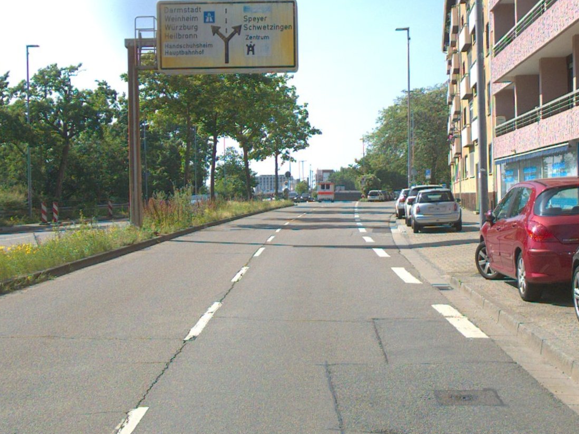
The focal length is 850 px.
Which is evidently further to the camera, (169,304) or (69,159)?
(69,159)

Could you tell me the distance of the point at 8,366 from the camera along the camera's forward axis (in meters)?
7.61

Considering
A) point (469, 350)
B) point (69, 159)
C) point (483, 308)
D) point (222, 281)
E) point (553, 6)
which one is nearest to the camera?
point (469, 350)

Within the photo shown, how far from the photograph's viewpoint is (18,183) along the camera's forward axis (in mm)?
57547

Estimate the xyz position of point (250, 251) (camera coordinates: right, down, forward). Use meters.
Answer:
(-1.02, 0.86, 22.52)

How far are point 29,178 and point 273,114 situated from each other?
17993 mm

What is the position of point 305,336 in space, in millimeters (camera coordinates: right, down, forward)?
(170, 1218, 9101)

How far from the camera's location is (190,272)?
54.4ft

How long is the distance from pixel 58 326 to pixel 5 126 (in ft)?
129

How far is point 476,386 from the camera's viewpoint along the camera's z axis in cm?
690

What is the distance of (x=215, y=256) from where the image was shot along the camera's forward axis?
68.5 ft

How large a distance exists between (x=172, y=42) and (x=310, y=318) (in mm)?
18267

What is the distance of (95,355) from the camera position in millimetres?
8162

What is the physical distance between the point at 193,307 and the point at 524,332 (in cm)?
453

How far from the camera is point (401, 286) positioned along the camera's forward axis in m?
14.1

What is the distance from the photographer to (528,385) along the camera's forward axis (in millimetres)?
6907

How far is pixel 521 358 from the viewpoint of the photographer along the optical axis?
8016mm

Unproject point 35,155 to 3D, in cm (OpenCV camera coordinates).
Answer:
(-1704, -392, 5710)

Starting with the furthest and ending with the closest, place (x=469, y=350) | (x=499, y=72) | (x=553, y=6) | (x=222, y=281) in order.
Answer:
1. (x=499, y=72)
2. (x=553, y=6)
3. (x=222, y=281)
4. (x=469, y=350)

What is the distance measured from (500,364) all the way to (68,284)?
8.85 m

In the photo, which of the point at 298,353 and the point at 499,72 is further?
the point at 499,72

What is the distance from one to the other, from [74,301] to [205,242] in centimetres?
1395

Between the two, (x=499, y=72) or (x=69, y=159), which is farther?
(x=69, y=159)
